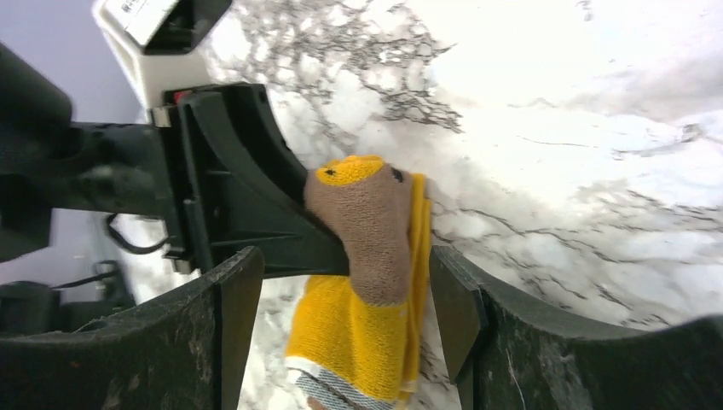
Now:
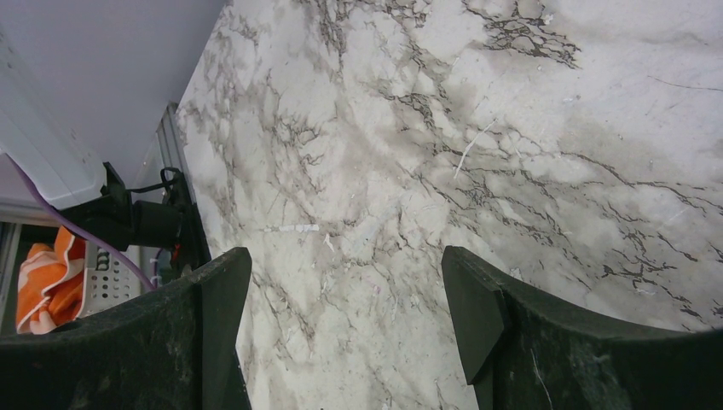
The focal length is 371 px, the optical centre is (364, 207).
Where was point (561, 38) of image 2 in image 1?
[444, 106]
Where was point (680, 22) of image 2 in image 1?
[531, 90]
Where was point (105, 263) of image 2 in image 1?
hidden
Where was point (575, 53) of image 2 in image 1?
[458, 119]
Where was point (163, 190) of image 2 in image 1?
[96, 284]
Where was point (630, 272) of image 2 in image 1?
hidden
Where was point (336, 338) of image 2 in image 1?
out of view
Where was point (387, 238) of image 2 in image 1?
hidden
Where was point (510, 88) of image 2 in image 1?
[410, 154]
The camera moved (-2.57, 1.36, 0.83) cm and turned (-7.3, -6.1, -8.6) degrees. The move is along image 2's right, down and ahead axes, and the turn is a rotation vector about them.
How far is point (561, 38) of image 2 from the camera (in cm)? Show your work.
Match in image 1: (444, 106)
Lens distortion: small
Without the rotation = (444, 106) rotated by (7.3, 6.1, 8.6) degrees = (510, 66)
Shift in x = 510 - 561 = -51 px
Pixels from centre = 510 - 364 = 146 px
Depth = (focal length * move right - pixels from centre * move ahead) / shift = (371 * (-2.57) - 146 * 0.83) / (-51) = (-953.47 - 121.18) / (-51) = -1074.65 / (-51) = 21.1 cm
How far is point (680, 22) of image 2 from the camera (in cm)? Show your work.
Match in image 1: (531, 90)
Lens distortion: small
Without the rotation = (531, 90) rotated by (7.3, 6.1, 8.6) degrees = (612, 60)
Shift in x = 612 - 680 = -68 px
Pixels from centre = 612 - 364 = 248 px
Depth = (focal length * move right - pixels from centre * move ahead) / shift = (371 * (-2.57) - 248 * 0.83) / (-68) = (-953.47 - 205.84) / (-68) = -1159.31 / (-68) = 17.0 cm
